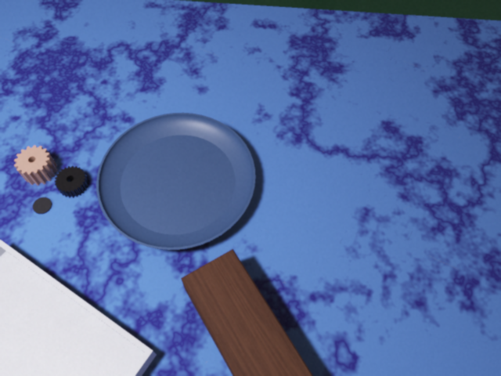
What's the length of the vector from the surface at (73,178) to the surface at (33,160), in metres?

0.045 m

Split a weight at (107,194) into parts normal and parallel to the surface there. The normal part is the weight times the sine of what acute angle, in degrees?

58°

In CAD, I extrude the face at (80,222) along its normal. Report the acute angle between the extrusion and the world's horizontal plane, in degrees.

90°

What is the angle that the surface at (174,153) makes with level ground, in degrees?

0°

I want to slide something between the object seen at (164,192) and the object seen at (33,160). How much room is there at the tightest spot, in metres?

0.048 m

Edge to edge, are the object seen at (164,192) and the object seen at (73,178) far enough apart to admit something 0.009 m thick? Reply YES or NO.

YES

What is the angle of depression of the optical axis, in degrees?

61°

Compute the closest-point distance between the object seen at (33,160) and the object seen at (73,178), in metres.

0.008 m

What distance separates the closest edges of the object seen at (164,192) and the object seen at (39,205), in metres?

0.049 m

